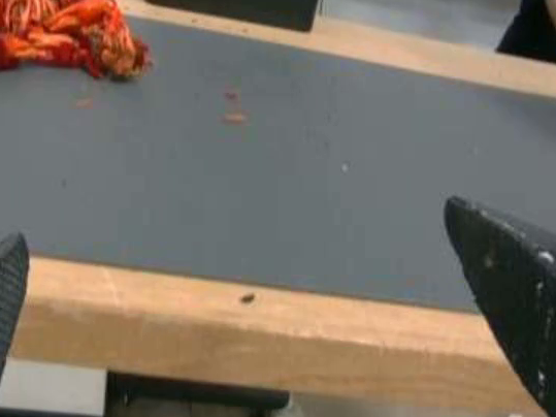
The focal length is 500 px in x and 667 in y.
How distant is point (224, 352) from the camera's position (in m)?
0.185

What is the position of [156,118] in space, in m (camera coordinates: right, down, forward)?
(-0.077, -0.043, 0.312)

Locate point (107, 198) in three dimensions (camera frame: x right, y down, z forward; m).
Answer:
(-0.079, -0.003, 0.224)

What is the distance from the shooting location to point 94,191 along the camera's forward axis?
0.225 metres

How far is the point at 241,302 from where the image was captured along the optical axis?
19.2cm

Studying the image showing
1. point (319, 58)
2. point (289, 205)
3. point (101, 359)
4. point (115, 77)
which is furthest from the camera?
point (319, 58)

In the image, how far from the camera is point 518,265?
0.336 ft

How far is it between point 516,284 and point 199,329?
0.107 meters

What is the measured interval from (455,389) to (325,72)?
33.4cm

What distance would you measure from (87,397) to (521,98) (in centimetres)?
86.8

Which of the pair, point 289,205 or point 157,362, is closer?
point 157,362

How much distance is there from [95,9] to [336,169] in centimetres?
20.3

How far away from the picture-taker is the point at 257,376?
0.192 meters

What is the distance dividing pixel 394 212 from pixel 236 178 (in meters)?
0.088

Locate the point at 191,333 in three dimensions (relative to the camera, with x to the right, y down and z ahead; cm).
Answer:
(-3.1, 3.4, 18.0)

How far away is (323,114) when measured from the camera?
40.2cm

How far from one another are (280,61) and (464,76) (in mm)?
273

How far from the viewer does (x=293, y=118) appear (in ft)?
1.232

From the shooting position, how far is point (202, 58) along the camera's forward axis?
0.449m

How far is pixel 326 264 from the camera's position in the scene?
229mm

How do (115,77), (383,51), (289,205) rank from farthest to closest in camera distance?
1. (383,51)
2. (115,77)
3. (289,205)

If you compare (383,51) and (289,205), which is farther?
(383,51)
